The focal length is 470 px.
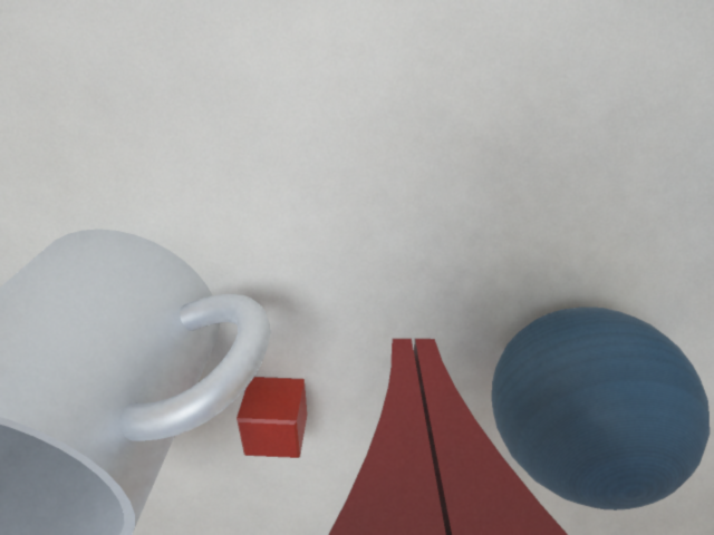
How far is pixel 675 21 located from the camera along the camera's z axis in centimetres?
12.7

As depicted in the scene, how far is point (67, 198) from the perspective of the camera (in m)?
0.17

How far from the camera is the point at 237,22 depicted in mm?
132

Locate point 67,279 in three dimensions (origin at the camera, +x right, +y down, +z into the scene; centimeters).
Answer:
(-9.1, 0.4, 14.6)

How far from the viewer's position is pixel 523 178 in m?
0.15

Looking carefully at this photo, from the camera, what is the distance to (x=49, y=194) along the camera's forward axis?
0.540ft

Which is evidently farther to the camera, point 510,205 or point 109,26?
point 510,205

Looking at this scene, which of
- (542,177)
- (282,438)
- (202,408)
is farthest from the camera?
(282,438)

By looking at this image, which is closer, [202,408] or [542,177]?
[202,408]

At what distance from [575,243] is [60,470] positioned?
0.20 metres

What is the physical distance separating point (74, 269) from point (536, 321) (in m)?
0.16

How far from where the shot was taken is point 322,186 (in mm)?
158

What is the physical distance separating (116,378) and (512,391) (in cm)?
12.1

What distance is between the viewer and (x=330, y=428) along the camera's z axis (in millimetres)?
230

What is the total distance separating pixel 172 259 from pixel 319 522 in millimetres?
195

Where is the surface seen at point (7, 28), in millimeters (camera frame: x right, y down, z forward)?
(-102, -69, 135)

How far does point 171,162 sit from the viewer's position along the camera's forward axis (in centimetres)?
15.6
